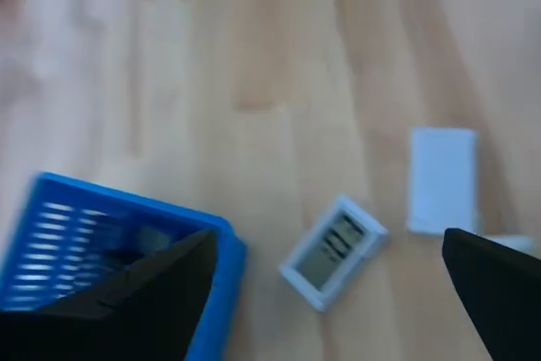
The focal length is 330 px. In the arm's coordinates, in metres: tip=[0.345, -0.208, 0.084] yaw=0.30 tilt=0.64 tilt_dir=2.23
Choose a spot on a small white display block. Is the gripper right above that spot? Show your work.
Small white display block: at (332, 250)
Where the gripper would land: (356, 250)
Gap right in the image ≈ -0.015 m
Gap up in the image ≈ -0.001 m
Image right, in the arm's axes = (cos(yaw), sin(yaw)) = (cos(0.30), sin(0.30)) = (0.955, 0.296)
Image up, in the arm's axes = (-sin(yaw), cos(yaw)) = (-0.296, 0.955)
Move = gap right × image right + gap up × image up = -0.015 × (0.955, 0.296) + (-0.001) × (-0.296, 0.955) = (-0.014, -0.005) m
Goal = tip + move = (0.345, -0.208) + (-0.014, -0.005) = (0.331, -0.213) m
Distance to move = √((-0.014)² + (-0.005)²) = 0.015 m
Lined up (within 0.02 m)? 0.015 < 0.02, so yes
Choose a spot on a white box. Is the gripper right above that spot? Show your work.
White box: at (442, 181)
Where the gripper would land: (356, 250)
Gap right in the image ≈ 0.049 m
Gap up in the image ≈ 0.037 m
Image right, in the arm's axes = (cos(yaw), sin(yaw)) = (cos(0.30), sin(0.30)) = (0.955, 0.296)
Image up, in the arm's axes = (-sin(yaw), cos(yaw)) = (-0.296, 0.955)
Move = gap right × image right + gap up × image up = 0.049 × (0.955, 0.296) + 0.037 × (-0.296, 0.955) = (0.036, 0.050) m
Goal = tip + move = (0.345, -0.208) + (0.036, 0.050) = (0.381, -0.158) m
Distance to move = √(0.036² + 0.050²) = 0.062 m
Lined up (within 0.02 m)? 0.062 ≥ 0.02, so no
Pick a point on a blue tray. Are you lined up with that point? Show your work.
Blue tray: at (69, 231)
Where the gripper would land: (356, 250)
Gap right in the image ≈ -0.204 m
Gap up in the image ≈ 0.014 m
Image right, in the arm's axes = (cos(yaw), sin(yaw)) = (cos(0.30), sin(0.30)) = (0.955, 0.296)
Image up, in the arm's axes = (-sin(yaw), cos(yaw)) = (-0.296, 0.955)
Move = gap right × image right + gap up × image up = -0.204 × (0.955, 0.296) + 0.014 × (-0.296, 0.955) = (-0.199, -0.047) m
Goal = tip + move = (0.345, -0.208) + (-0.199, -0.047) = (0.146, -0.255) m
Distance to move = √((-0.199)² + (-0.047)²) = 0.204 m
Lined up (within 0.02 m)? 0.204 ≥ 0.02, so no
